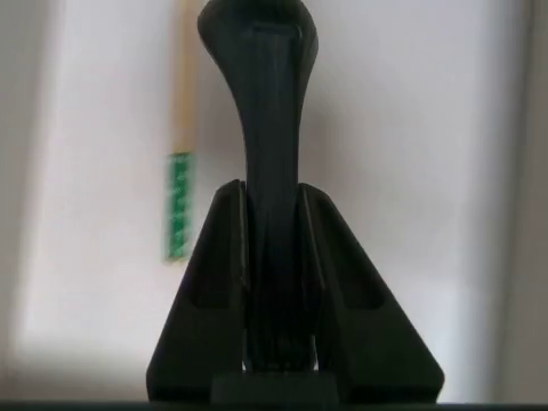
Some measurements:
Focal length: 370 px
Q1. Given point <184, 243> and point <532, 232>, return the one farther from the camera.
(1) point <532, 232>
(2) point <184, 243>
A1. (2)

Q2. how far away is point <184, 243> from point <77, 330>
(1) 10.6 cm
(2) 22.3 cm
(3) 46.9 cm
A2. (1)

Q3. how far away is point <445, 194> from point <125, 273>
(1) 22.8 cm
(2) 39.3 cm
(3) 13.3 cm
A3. (1)

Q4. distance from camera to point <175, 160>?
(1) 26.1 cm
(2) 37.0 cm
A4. (1)

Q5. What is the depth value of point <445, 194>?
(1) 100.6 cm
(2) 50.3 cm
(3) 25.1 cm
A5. (3)

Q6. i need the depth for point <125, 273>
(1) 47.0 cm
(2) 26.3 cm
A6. (2)

